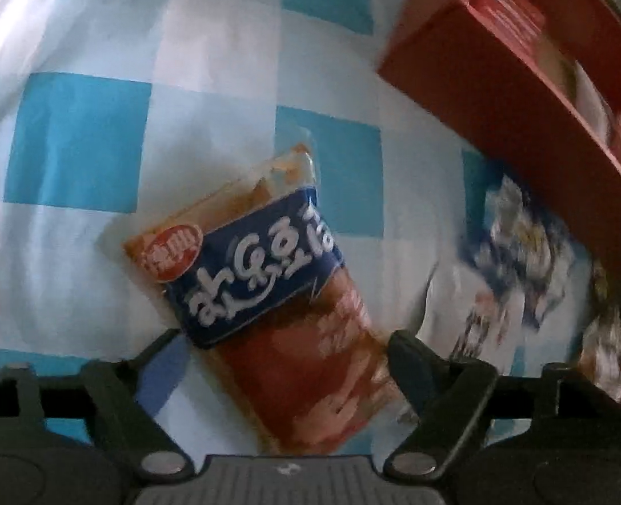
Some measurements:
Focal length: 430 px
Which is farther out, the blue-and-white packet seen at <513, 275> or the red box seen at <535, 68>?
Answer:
The blue-and-white packet.
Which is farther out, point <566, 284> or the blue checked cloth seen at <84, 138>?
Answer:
Point <566, 284>.
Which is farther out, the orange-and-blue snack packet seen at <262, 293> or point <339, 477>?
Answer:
The orange-and-blue snack packet seen at <262, 293>.
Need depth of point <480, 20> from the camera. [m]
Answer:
Roughly 0.150 meters.
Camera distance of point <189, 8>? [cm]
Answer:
Roughly 15.9 centimeters.
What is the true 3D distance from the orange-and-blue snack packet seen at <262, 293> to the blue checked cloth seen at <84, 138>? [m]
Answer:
Roughly 0.086 meters.
